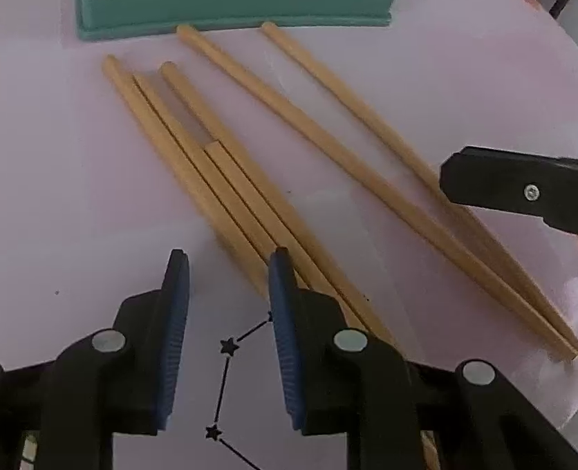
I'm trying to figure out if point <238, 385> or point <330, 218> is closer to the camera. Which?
point <238, 385>
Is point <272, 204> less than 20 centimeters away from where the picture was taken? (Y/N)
Y
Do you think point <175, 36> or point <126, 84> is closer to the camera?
point <126, 84>
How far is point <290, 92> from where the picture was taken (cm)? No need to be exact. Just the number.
19
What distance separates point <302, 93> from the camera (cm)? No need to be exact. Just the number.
19
